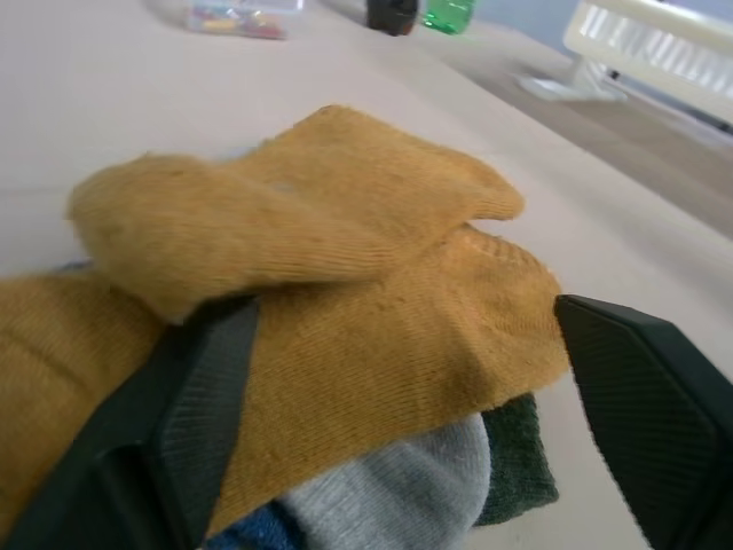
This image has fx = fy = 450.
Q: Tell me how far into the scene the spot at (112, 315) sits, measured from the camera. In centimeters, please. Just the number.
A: 9.0
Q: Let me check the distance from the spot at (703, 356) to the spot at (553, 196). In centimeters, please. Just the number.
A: 23.9
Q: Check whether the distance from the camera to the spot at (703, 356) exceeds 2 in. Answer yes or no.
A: Yes.
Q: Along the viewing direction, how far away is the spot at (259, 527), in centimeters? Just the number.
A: 8.7
